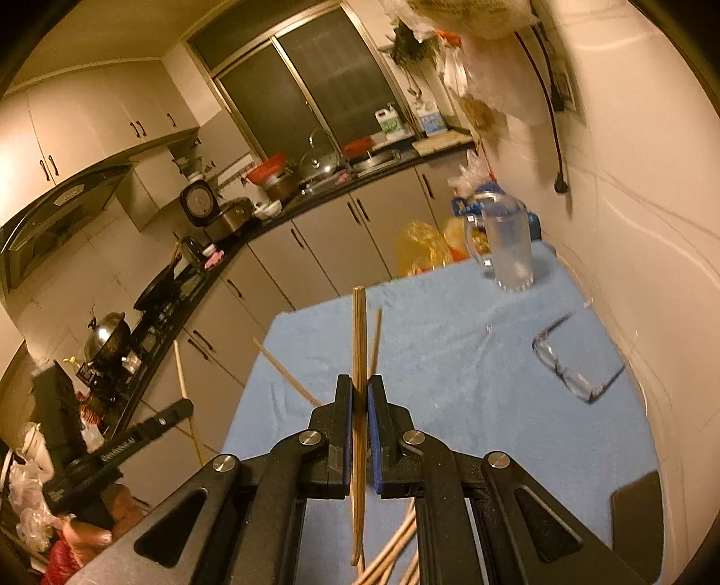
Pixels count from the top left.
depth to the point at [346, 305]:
0.64 m
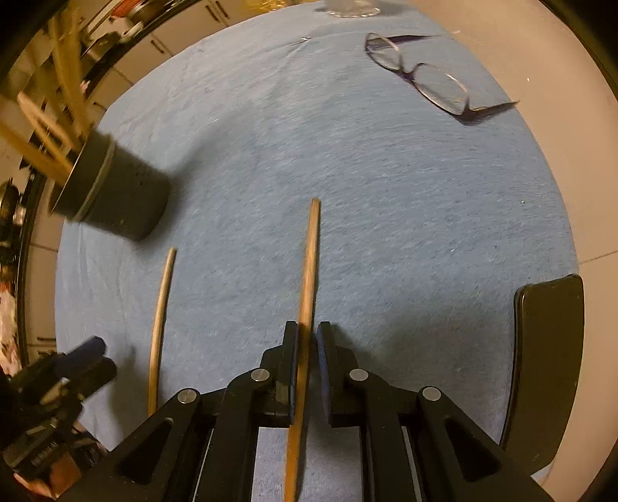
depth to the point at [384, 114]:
0.15 m
